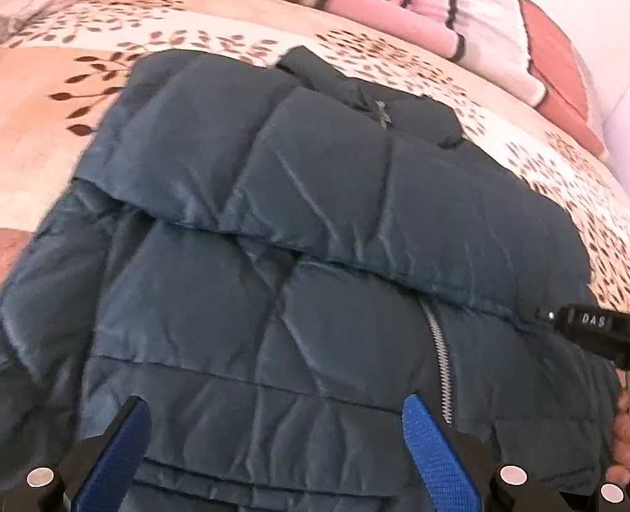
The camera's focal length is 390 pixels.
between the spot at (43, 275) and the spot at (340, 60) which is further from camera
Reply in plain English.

Of the two, the spot at (43, 275) and the spot at (340, 60), the farther is the spot at (340, 60).

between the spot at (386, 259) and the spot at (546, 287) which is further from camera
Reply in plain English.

Of the two, the spot at (386, 259) and the spot at (546, 287), the farther is the spot at (546, 287).

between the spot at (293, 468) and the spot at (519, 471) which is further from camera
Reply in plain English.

Of the two, the spot at (293, 468) and the spot at (519, 471), the farther is the spot at (293, 468).

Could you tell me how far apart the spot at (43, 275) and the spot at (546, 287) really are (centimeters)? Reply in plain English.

The segment joining the spot at (43, 275) and the spot at (546, 287) has a length of 39.0cm.

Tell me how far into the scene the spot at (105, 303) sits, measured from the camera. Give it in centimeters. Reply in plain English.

The distance between the lens and the spot at (105, 303) is 17.2cm.

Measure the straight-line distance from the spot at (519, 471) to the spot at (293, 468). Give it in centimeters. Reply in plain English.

Taking depth into account, the spot at (519, 471) and the spot at (293, 468) are 11.8cm apart.

